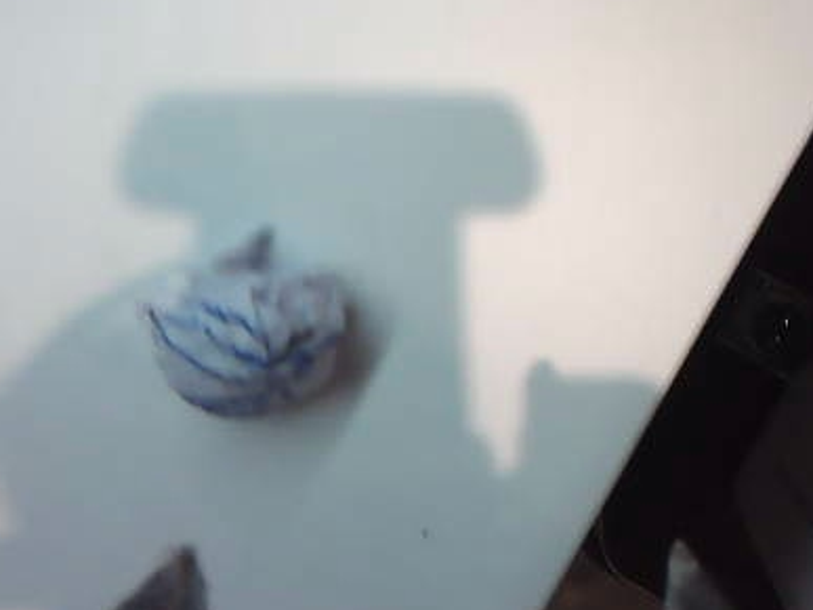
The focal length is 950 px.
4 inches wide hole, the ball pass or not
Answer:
Yes.
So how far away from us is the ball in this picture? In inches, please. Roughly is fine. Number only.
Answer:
7
